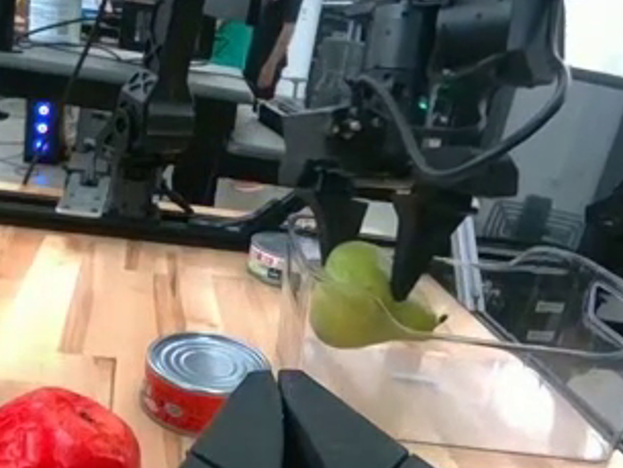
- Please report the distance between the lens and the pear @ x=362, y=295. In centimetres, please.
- 44.8 centimetres
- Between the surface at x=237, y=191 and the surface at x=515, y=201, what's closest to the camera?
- the surface at x=237, y=191
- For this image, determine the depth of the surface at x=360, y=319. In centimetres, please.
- 43.6 centimetres
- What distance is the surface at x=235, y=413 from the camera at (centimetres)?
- 8.5 centimetres
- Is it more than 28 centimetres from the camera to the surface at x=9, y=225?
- yes
